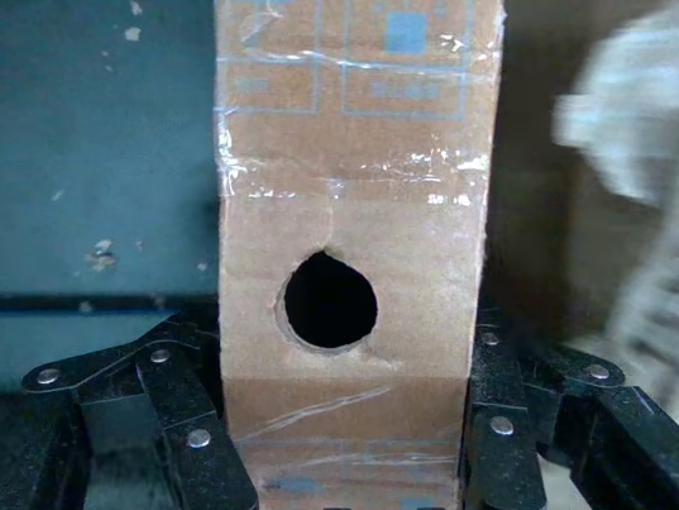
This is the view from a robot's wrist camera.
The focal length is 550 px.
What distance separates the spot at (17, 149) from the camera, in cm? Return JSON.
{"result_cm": 24.8}
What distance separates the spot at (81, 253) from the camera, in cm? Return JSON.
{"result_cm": 25.9}
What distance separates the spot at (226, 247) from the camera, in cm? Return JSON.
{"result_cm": 10.2}
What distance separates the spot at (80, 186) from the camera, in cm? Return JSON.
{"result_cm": 25.4}
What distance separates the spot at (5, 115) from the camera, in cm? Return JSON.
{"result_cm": 24.6}
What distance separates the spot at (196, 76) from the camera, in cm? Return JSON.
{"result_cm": 25.3}
